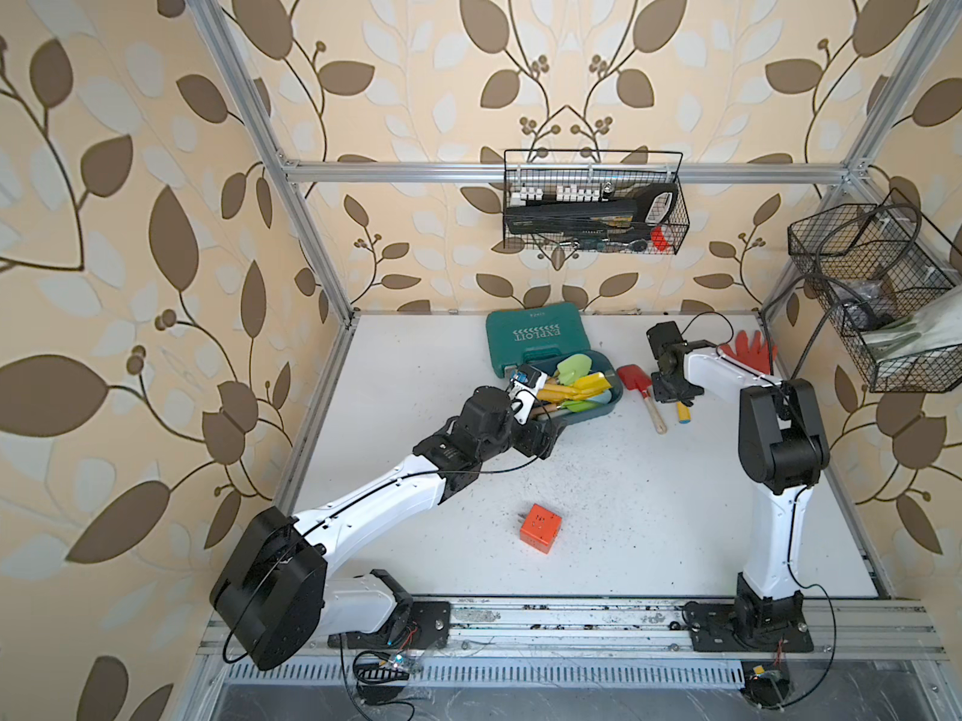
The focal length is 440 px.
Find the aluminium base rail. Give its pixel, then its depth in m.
(578, 626), 0.765 m
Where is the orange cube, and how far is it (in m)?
(540, 527), 0.808 m
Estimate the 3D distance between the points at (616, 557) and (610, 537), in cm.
3.7
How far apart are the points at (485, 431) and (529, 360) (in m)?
0.479
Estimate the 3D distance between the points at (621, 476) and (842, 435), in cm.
51.0
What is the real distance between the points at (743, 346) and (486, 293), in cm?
69.4
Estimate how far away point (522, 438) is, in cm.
73.1
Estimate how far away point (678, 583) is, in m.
0.803
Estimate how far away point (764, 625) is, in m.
0.654
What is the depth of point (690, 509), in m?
0.893
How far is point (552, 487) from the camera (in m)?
0.916
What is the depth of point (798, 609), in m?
0.654
